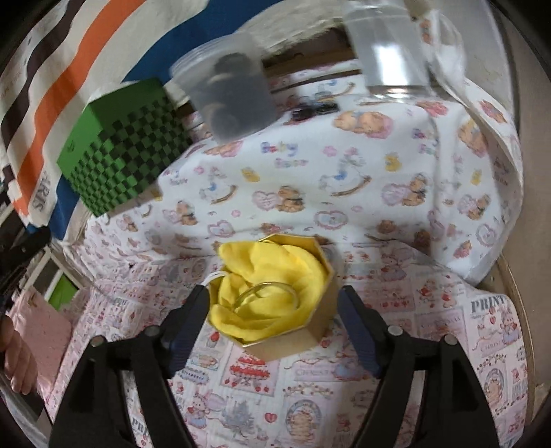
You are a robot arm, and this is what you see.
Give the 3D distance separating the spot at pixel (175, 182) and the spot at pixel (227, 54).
around 149 millimeters
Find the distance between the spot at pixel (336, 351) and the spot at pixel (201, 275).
around 205 millimeters
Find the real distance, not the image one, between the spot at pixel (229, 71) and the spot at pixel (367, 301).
around 242 millimeters
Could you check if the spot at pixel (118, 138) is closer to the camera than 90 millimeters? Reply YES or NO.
NO
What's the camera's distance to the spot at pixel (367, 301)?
around 172 millimeters
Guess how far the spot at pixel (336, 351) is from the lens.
around 144 millimeters
